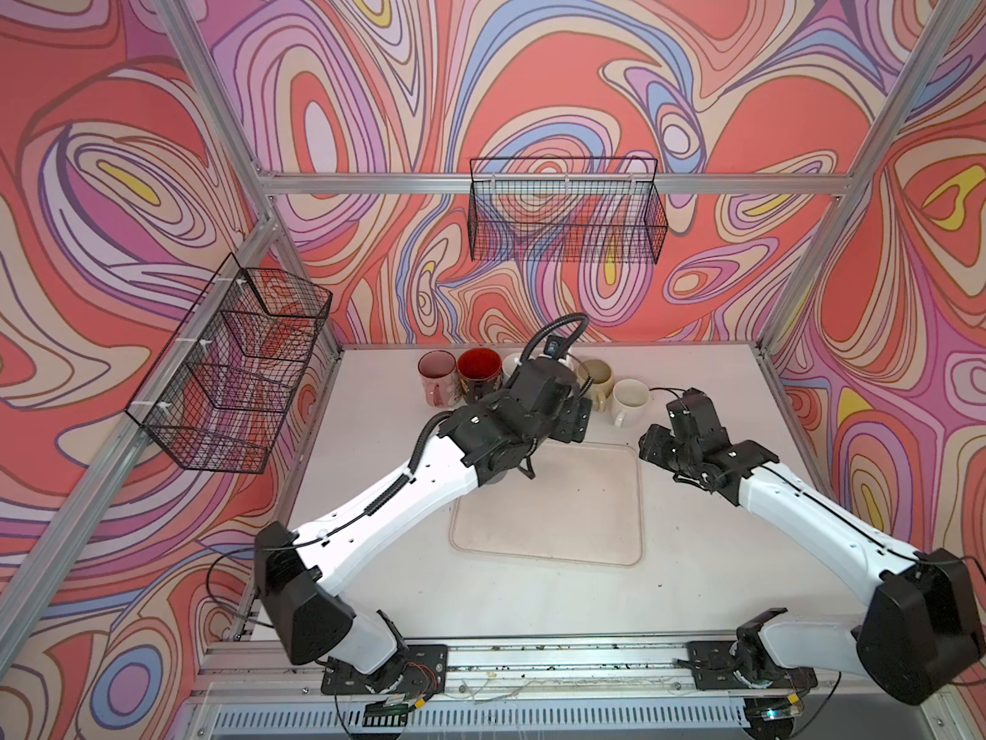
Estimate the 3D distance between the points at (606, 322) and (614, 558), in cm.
61.9
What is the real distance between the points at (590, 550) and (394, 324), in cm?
76.5
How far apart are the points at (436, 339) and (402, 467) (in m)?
0.822
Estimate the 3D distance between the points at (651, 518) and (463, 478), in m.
0.566
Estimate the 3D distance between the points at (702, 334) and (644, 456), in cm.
62.2
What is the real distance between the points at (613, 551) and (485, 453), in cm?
51.2
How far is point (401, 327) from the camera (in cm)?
122.3
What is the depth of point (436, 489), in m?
0.467
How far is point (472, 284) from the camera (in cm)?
112.5
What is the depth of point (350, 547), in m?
0.423
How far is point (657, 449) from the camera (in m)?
0.771
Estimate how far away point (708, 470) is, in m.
0.607
